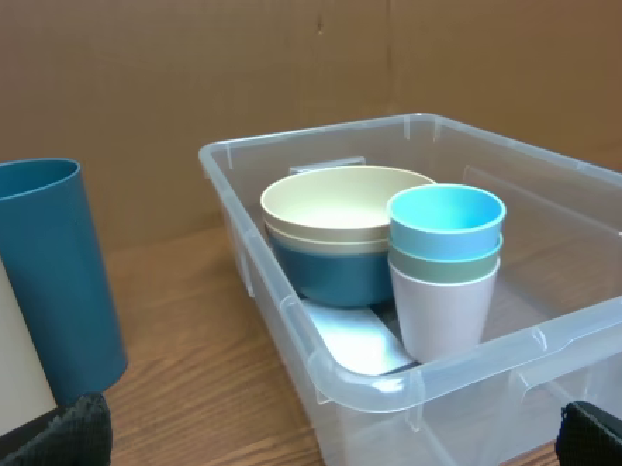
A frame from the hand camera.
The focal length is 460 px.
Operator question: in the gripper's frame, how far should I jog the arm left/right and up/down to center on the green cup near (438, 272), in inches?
Right: 2.5 inches, then down: 2.6 inches
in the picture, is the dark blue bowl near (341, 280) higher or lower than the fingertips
Higher
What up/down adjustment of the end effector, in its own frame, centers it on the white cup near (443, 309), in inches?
Down: 3.7 inches
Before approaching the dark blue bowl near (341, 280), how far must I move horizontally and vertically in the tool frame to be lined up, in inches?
Right: 0.1 inches, then down: 4.6 inches
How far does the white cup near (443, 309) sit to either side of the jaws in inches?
Right: 2.8 inches
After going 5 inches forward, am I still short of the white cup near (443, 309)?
Yep
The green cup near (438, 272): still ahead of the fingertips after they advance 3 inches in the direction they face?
Yep
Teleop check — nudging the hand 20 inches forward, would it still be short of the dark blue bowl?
Nope
